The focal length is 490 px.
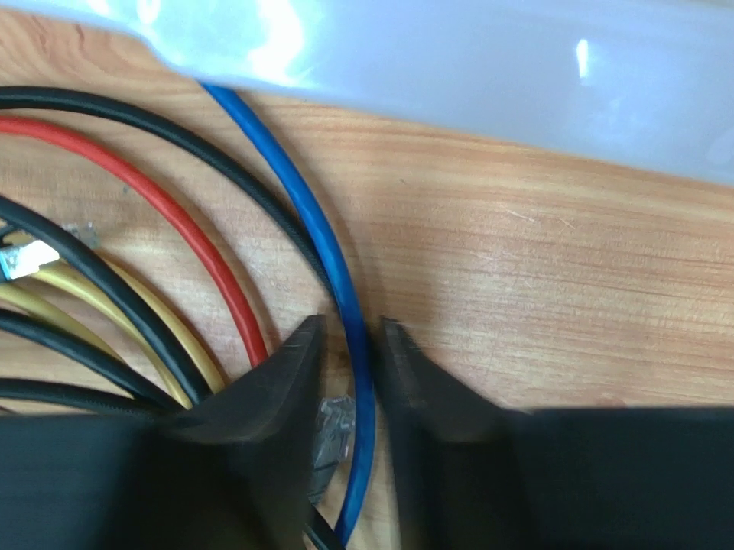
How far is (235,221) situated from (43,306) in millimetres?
68

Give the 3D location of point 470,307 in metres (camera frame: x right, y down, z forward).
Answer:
(0.031, 0.010, 0.151)

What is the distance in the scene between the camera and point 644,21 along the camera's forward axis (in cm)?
13.6

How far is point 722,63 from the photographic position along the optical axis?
13.6 centimetres

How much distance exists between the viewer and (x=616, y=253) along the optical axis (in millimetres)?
146

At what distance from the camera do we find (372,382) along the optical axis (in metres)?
0.151

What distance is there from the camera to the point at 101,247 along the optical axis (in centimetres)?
15.2

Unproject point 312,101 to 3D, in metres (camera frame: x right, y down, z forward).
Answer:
(-0.016, -0.051, 0.144)

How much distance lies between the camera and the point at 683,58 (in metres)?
0.137

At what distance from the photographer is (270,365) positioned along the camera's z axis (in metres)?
0.103

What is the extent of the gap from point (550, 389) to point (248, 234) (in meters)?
0.105

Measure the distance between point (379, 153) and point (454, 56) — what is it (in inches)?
1.34

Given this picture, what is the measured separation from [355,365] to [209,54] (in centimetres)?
10.1

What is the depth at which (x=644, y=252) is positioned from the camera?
0.146 meters
